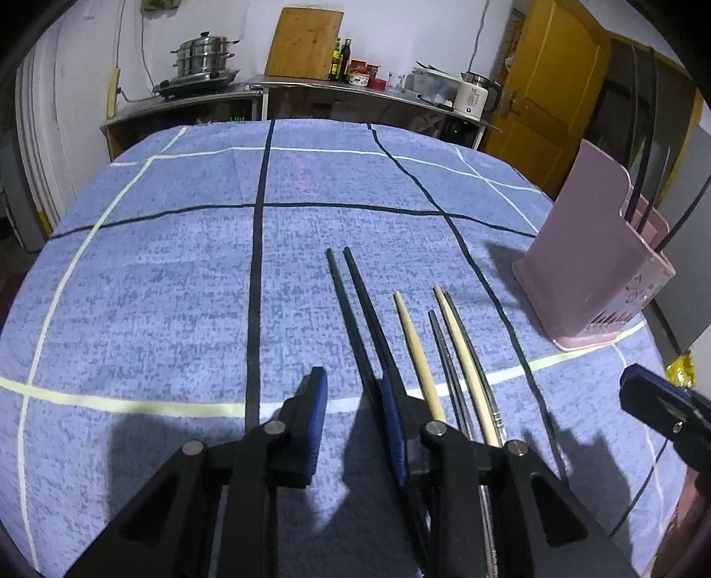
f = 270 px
distance camera the spot at (528,395) about 13.6cm
what's the gap in depth from the spot at (331,459) to the spot at (502,295) about 8.5cm
Please report the distance between the lens and the spot at (214,174). about 23.0cm
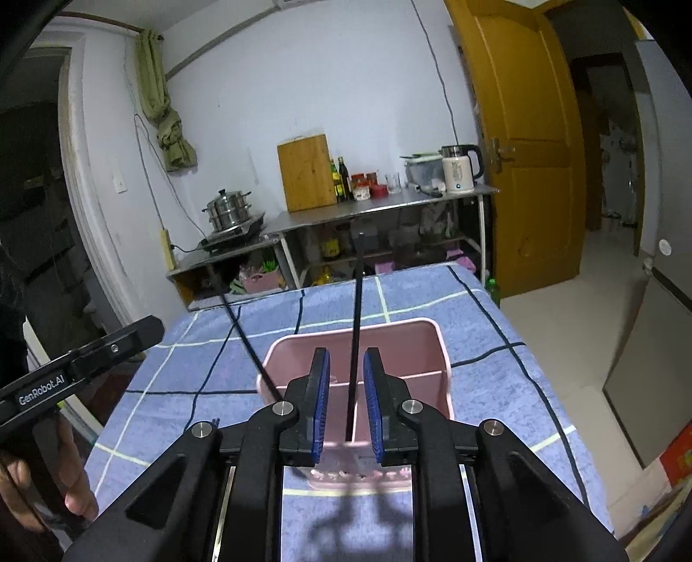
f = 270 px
distance camera the spot at (380,494) about 20.3cm
what's the gap in depth from the spot at (527,108) to the spot at (401,101) about 35.2cm
Please report the distance between the lens and the spot at (438,362). about 19.4cm
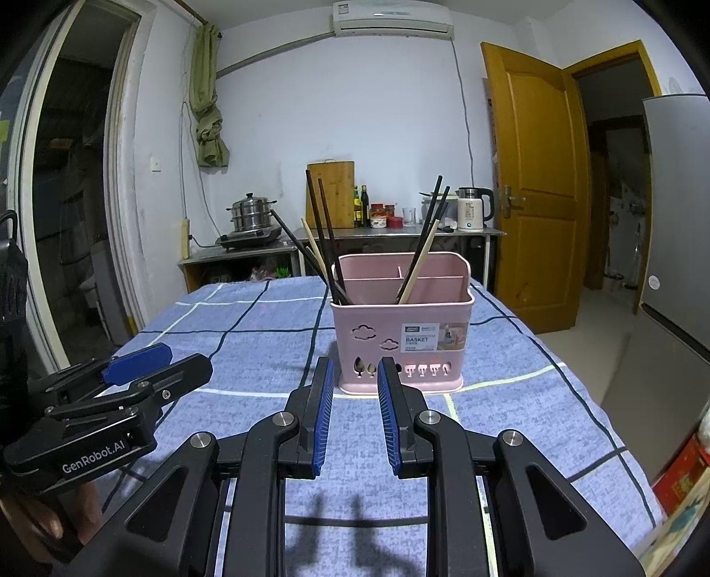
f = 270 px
distance camera the spot at (434,80) about 135.1cm
Please report the distance between the lens and the spot at (224,293). about 65.9cm
